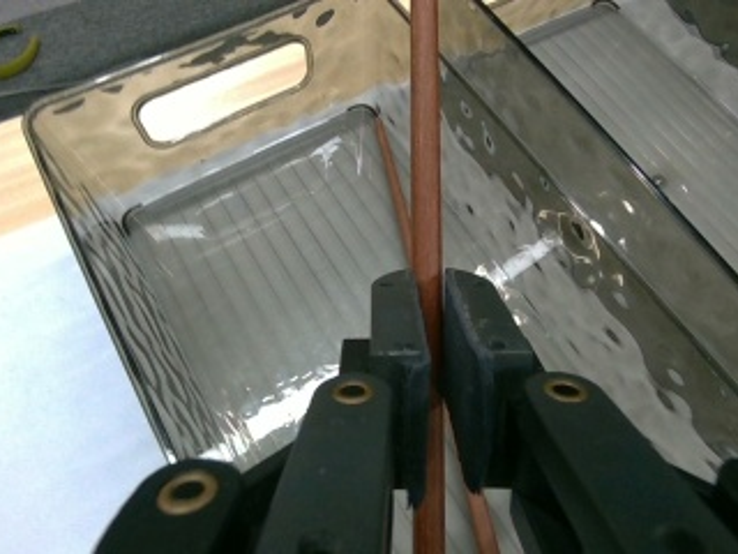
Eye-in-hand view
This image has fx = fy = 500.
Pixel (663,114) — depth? 0.289 metres
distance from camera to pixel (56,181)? 0.188 metres
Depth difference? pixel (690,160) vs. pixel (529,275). 0.052 metres
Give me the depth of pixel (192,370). 0.223 metres
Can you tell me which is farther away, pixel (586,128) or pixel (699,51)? pixel (699,51)
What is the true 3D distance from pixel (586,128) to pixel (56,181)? 0.202 metres
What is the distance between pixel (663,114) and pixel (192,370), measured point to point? 0.295 metres
